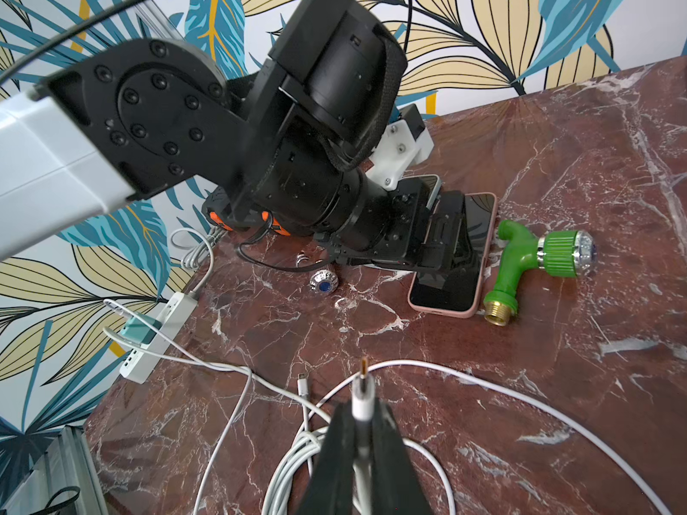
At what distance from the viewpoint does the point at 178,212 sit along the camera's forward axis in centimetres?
72.8

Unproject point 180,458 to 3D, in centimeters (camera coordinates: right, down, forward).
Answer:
(-20.7, 24.1, 38.9)

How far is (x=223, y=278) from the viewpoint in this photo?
61.0cm

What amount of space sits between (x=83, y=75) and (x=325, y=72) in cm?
11.0

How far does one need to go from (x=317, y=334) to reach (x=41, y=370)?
0.58 metres

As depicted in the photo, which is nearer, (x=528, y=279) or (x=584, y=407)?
(x=584, y=407)

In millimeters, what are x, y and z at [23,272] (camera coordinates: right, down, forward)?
(-574, 26, 558)

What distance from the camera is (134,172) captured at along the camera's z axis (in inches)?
6.15

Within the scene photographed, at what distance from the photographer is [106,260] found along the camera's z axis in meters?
0.64

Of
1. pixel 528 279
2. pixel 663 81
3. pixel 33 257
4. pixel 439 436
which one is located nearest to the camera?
pixel 439 436

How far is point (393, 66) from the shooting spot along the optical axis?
163 mm

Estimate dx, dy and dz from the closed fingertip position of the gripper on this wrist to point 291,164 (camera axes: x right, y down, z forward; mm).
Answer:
(-37, -102, 82)

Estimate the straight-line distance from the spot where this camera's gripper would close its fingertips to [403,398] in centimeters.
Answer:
19.8

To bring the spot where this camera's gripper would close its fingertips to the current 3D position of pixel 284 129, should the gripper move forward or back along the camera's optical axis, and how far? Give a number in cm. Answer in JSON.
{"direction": "forward", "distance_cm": 7.5}

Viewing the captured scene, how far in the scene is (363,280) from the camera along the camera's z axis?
385 mm

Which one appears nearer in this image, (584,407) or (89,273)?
(584,407)

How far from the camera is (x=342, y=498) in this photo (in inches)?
2.45

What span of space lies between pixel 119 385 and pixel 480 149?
0.76 m

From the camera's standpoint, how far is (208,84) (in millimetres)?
147

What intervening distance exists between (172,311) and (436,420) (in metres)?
0.53

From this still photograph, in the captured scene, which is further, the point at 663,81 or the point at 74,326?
the point at 74,326

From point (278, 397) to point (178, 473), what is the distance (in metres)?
0.16

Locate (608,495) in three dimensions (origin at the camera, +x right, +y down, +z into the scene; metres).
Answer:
(0.161, 0.135, 0.167)

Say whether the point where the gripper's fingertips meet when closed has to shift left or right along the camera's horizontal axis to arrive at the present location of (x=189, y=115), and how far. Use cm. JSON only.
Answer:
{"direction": "left", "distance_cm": 8.1}

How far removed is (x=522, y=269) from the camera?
0.26 metres

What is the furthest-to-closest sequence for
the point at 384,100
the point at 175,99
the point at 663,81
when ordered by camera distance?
the point at 663,81 > the point at 384,100 > the point at 175,99

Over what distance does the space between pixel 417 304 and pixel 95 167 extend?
0.27m
